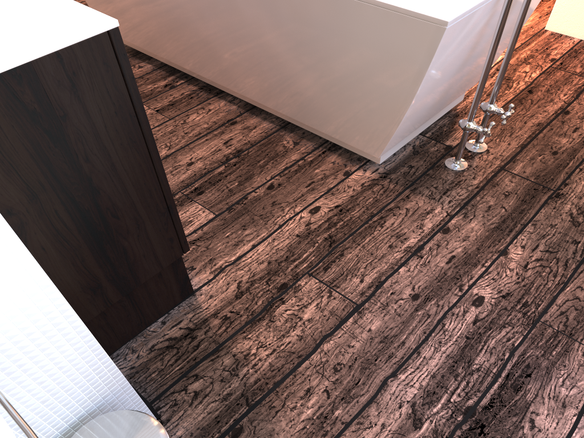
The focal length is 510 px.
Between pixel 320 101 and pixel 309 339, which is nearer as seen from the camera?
pixel 309 339

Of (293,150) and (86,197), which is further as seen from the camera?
(293,150)

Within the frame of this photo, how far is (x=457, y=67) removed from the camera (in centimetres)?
166

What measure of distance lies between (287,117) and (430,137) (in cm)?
61

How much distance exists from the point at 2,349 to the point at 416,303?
3.69ft

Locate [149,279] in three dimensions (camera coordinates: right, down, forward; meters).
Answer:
(-0.39, 0.11, 1.38)

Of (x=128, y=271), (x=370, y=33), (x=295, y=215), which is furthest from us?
(x=295, y=215)

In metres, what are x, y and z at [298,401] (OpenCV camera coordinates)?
(0.02, 0.43, 1.35)

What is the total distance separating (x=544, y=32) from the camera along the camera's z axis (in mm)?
2755

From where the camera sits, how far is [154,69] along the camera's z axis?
2.57m

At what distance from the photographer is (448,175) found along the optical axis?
6.36 feet

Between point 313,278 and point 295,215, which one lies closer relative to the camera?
point 313,278

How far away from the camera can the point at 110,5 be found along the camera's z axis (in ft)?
8.01

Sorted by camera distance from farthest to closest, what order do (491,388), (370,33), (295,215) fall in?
(295,215)
(370,33)
(491,388)

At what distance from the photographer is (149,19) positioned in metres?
2.29

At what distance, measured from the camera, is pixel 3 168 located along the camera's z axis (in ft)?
2.87

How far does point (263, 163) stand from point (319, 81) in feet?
1.31

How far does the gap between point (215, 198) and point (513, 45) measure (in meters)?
1.16

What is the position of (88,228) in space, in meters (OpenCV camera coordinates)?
(-0.44, -0.02, 1.09)

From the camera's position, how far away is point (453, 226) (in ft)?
5.75

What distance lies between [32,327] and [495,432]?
110 cm

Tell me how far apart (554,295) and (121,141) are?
1.31 meters

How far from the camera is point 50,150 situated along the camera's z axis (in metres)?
0.92
